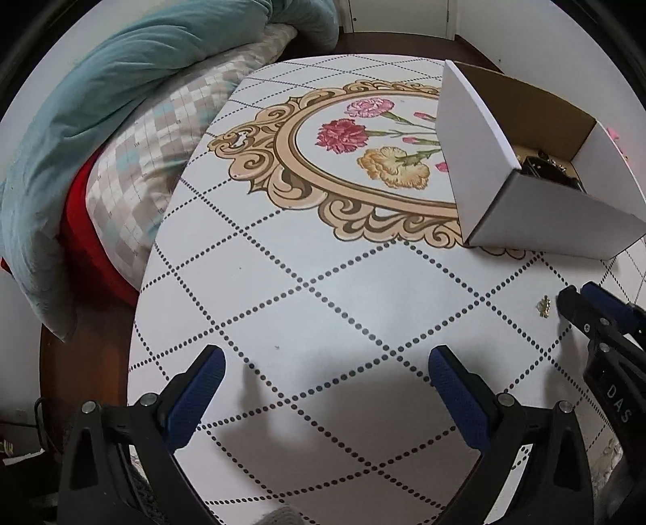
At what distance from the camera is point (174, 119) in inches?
8.96

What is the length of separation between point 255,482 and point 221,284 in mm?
132

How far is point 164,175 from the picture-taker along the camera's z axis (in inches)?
8.77

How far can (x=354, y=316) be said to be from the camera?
13.6 centimetres

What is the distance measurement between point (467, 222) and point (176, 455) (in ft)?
0.824

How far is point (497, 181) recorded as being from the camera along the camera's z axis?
0.088 metres

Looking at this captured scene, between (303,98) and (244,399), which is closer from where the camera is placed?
(244,399)

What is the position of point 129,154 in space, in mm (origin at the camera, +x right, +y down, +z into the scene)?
(-229, -141, 196)

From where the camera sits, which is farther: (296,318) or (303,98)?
(303,98)

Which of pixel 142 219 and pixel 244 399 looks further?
pixel 142 219

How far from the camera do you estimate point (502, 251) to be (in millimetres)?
134

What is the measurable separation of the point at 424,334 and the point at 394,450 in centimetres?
6.8

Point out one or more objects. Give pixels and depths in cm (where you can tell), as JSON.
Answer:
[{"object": "table", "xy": [283, 283], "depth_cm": 14.9}, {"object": "floral medallion", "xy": [363, 137], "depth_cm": 18.3}, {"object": "box", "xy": [537, 226]}, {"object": "teal duvet", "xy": [101, 121]}]

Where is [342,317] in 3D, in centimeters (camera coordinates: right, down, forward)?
(1.0, 2.4, 13.7)

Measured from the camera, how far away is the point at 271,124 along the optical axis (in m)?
0.207

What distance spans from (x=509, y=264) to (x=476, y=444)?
12.0 centimetres

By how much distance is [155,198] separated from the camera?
8.43 inches

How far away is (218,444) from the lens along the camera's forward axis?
4.69 inches
